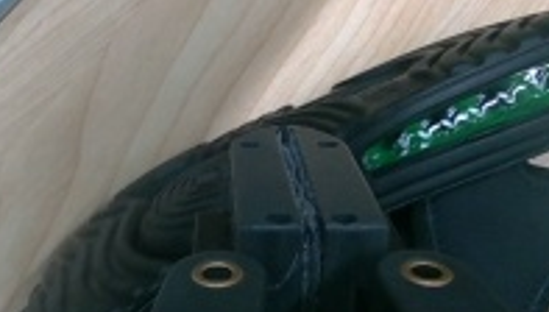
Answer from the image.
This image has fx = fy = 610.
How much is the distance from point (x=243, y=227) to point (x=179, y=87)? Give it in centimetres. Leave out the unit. 12.7
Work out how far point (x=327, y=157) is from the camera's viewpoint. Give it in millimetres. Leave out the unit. 114
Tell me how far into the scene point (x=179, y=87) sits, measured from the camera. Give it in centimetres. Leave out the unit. 20.6
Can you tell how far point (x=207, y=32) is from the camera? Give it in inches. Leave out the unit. 8.4
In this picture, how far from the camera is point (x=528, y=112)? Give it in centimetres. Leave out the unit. 15.7
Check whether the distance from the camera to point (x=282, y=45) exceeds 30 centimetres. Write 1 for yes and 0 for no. 0
